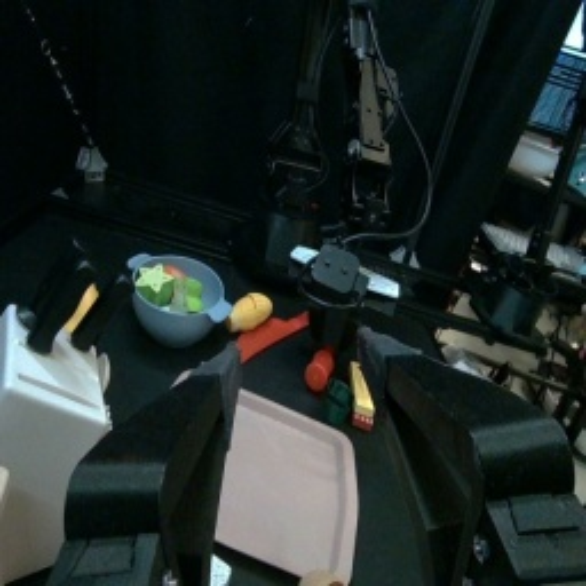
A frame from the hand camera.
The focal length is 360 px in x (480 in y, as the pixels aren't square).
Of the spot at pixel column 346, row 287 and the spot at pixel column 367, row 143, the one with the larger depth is the spot at pixel column 367, row 143.
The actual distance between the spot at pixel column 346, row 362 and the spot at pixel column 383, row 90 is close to 353 mm.
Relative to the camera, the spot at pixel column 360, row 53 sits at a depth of 596 mm.
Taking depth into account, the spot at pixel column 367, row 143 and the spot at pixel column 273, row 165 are 231 mm apart.
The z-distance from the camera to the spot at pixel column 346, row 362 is 578 mm.
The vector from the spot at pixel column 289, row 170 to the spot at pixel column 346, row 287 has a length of 310 mm.
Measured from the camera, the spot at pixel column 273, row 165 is 733 mm away.
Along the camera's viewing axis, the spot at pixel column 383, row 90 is 612 mm out.
